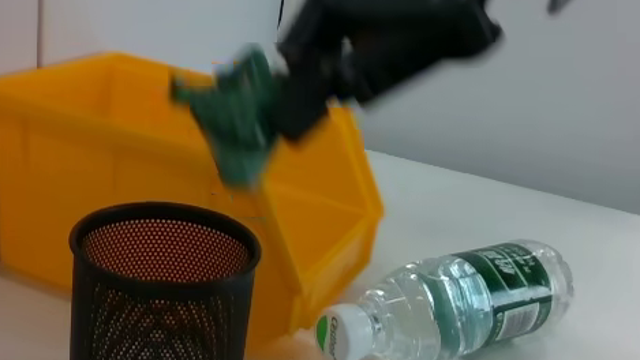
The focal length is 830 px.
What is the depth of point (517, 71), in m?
0.81
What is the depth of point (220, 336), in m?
0.35
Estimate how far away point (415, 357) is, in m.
0.47
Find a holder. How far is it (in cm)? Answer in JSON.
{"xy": [163, 341], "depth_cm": 34.3}
